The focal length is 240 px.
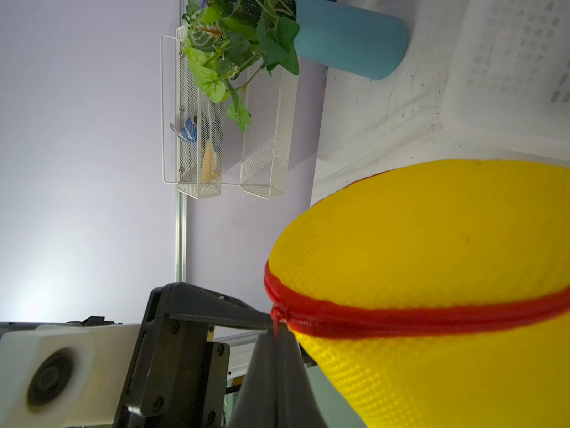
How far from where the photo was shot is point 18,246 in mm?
553

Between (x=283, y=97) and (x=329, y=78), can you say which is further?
(x=329, y=78)

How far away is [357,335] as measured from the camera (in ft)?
0.317

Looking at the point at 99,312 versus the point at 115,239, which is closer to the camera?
the point at 115,239

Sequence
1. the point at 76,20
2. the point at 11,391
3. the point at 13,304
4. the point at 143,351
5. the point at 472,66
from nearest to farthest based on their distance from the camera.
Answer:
the point at 11,391, the point at 143,351, the point at 472,66, the point at 76,20, the point at 13,304

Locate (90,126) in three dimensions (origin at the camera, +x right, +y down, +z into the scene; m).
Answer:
(-0.456, -0.191, 0.533)

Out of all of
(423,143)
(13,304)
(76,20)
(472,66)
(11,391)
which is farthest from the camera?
(13,304)

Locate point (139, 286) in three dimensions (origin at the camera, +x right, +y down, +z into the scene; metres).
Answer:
(-0.437, 0.202, 0.696)

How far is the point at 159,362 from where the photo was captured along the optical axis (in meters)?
0.148

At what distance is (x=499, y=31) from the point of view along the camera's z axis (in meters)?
0.250

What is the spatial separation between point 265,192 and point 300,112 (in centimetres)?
26.2

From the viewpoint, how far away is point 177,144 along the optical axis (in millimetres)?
596

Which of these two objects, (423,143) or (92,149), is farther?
(92,149)

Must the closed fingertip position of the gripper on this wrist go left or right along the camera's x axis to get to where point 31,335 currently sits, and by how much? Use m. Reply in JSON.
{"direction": "left", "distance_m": 0.100}

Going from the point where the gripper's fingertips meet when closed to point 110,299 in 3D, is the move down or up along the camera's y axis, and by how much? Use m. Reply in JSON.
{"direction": "down", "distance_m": 0.182}

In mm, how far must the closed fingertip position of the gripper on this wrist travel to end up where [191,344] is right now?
110

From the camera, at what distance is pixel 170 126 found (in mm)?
586

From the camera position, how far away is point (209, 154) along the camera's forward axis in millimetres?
519

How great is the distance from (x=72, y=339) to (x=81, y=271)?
691 millimetres

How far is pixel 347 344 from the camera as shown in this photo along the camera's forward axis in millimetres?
98

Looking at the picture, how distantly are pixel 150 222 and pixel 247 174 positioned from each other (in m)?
0.298

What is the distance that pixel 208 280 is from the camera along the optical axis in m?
0.770

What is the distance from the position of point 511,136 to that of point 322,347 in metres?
0.253

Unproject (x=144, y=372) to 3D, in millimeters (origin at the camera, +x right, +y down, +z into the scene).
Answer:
(-86, 90, 143)

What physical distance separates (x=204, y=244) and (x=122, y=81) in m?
0.440

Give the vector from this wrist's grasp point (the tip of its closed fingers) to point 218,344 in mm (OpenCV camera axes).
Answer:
(-49, 48, 94)
